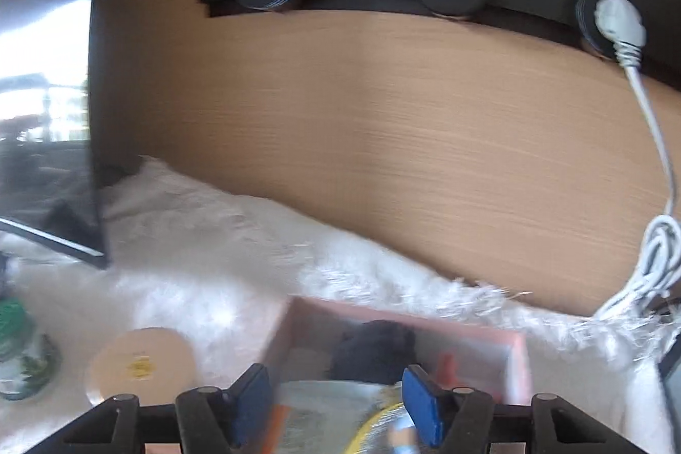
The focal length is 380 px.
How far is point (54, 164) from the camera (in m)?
0.272
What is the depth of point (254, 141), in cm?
35.2
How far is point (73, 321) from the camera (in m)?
0.337
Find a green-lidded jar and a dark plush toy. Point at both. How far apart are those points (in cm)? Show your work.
Green-lidded jar: at (17, 358), depth ~ 24.1 cm
Dark plush toy: at (376, 353), depth ~ 25.8 cm
Offset in the image plane ~ 30.3 cm
Depth offset = 25.8 - 24.1 = 1.7 cm
Straight-line distance = sqrt(offset in the image plane**2 + depth offset**2) = sqrt(30.3**2 + 1.7**2) = 30.3 cm
